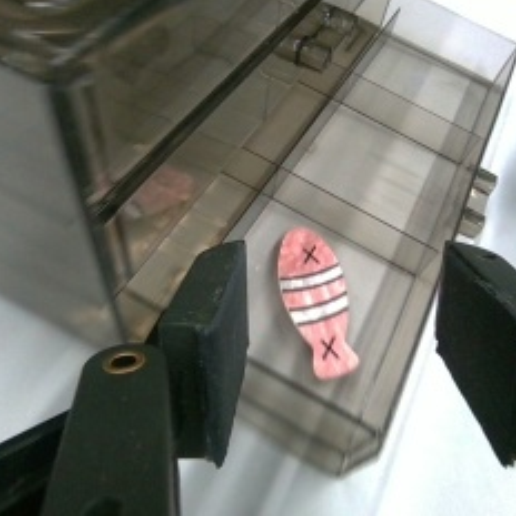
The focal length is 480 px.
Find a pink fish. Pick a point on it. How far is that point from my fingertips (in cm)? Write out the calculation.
Where the fingertips would meet: at (343, 281), depth ≈ 11.4 cm
Pink fish: at (314, 290), depth ≈ 16.3 cm
Ahead = object depth − fingertip depth = 16.3 − 11.4 = 4.9 cm
Right of the fingertips ≈ -0.6 cm
Down from the fingertips ≈ 0.6 cm
Total distance = √(ahead² + right² + down²) = √(4.9² + (-0.6)² + 0.6²) = 5.0 cm
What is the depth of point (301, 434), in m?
0.141
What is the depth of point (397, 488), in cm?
14.0
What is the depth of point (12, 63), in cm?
6.3
